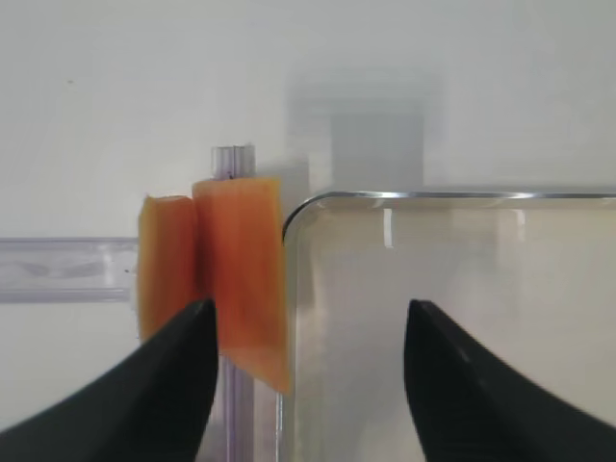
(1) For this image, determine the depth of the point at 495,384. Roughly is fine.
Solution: Around 3 inches
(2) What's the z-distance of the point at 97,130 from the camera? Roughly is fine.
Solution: Around 10 inches
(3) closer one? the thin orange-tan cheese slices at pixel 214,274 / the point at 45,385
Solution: The thin orange-tan cheese slices at pixel 214,274
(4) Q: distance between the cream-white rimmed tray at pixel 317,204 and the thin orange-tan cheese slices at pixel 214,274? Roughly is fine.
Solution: Around 3 inches
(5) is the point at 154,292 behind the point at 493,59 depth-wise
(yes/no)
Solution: No
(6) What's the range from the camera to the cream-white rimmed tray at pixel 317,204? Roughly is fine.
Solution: Around 10 inches
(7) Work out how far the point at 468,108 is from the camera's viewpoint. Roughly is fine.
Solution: Around 10 inches
